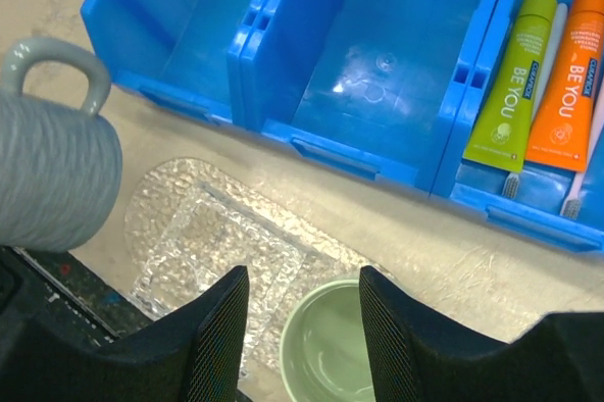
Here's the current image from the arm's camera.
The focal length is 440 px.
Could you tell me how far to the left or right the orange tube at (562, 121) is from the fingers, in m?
right by 0.202 m
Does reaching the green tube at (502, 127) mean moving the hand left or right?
right
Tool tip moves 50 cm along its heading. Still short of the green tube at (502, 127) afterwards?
no
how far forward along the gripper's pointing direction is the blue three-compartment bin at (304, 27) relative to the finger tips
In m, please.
0.266 m
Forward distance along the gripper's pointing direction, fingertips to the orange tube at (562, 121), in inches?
7.5 in
